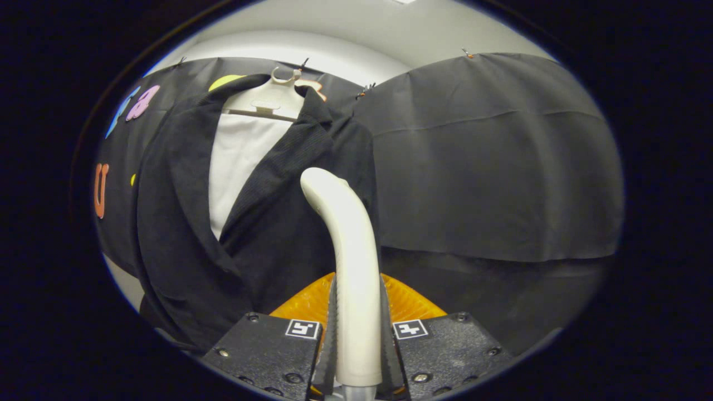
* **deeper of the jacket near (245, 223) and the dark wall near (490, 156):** the dark wall
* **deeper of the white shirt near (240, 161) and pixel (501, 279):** pixel (501, 279)
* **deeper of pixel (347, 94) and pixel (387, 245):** pixel (347, 94)
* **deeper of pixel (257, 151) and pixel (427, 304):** pixel (257, 151)
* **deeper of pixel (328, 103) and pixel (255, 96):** pixel (328, 103)
